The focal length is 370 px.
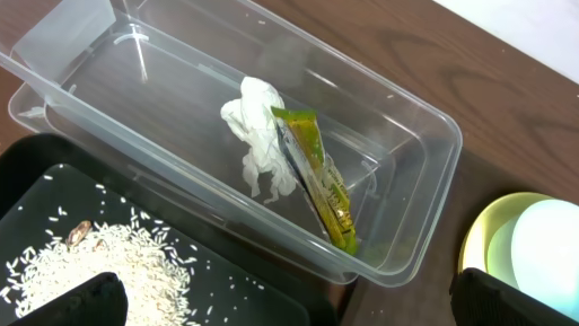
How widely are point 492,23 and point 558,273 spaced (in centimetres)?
30.3

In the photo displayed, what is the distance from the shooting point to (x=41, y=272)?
26.9 centimetres

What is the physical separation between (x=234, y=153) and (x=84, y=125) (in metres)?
0.12

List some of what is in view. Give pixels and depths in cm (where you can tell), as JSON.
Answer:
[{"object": "rice crumbs", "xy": [103, 267]}, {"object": "snack wrapper", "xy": [316, 177], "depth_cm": 29.8}, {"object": "clear tub", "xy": [418, 126]}, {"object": "white tissue", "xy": [255, 137], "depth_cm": 30.6}]

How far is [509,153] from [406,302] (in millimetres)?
212

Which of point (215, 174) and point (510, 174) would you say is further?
point (510, 174)

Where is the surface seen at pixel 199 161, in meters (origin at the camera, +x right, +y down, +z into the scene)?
(-0.080, -0.001, 0.326)

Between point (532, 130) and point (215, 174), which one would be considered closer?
point (215, 174)

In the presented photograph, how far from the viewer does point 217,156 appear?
33.0 cm

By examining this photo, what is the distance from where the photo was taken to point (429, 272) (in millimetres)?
337

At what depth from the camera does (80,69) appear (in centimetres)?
32.7

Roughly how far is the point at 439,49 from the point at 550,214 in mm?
220

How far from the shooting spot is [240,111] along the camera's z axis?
319 mm

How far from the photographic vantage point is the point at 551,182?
0.41 metres

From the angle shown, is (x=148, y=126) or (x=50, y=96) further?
(x=148, y=126)

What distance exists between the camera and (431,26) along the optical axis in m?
0.45

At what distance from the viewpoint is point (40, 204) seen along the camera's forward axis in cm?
28.6

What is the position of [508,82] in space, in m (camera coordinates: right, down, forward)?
(0.267, -0.098, 0.446)
